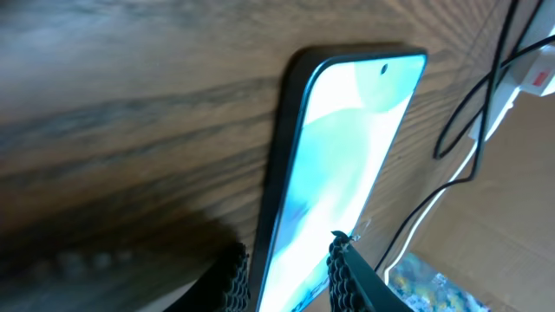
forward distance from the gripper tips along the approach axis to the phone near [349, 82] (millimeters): 12
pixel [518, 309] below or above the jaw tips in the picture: below
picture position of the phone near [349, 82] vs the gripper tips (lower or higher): higher
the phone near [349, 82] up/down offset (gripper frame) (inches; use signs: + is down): -2.2
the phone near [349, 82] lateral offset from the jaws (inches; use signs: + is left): -0.9
